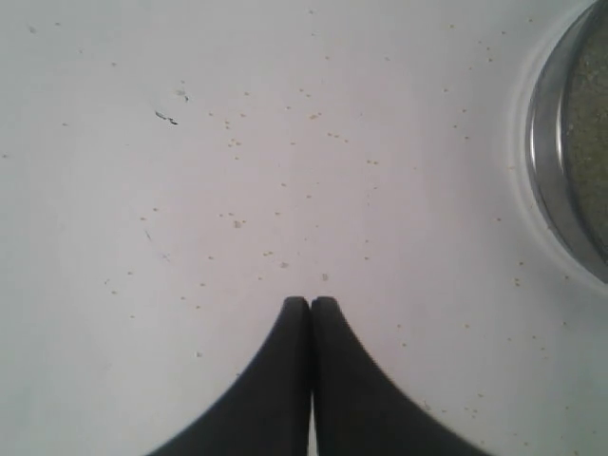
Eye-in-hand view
(1) Compute the depth of the spot at pixel (532, 114) in camera coordinates. Answer in centimeters.
Solution: Around 28.2 cm.
(2) Compute the depth of the spot at pixel (554, 238) in camera coordinates. Answer in centimeters.
Solution: Around 28.1 cm.
(3) Compute the depth of the spot at pixel (206, 63) in camera coordinates. Answer in centimeters.
Solution: Around 27.7 cm.
(4) Compute the depth of the spot at pixel (498, 44) in camera coordinates. Answer in centimeters.
Solution: Around 28.2 cm.
(5) Compute the depth of the spot at pixel (100, 440) in camera coordinates. Answer in centimeters.
Solution: Around 26.8 cm.
